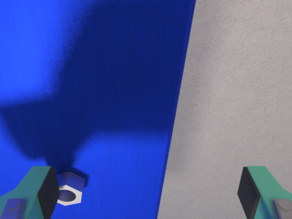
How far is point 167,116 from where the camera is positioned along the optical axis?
111mm

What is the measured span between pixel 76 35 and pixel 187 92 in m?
1.101

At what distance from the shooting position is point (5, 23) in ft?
0.279

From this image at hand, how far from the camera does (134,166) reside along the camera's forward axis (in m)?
0.130

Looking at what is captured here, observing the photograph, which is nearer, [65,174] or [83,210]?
[65,174]

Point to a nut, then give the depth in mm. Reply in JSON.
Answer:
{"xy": [72, 185], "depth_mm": 127}

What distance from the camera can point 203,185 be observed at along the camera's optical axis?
160.1 cm

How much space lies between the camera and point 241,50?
1.045 meters

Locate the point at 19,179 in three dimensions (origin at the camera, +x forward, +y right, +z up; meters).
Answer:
(0.136, -0.067, -0.037)

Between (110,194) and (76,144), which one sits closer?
(76,144)

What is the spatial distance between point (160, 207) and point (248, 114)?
90.2 centimetres

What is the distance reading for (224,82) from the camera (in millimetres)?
1138

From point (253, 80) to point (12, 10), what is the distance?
117.6 centimetres

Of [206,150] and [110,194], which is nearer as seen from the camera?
[110,194]

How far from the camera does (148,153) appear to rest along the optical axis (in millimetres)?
125

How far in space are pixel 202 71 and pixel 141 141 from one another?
3.378 feet

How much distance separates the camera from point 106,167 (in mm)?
131

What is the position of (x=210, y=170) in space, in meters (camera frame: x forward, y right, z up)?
(1.510, 0.383, -0.359)
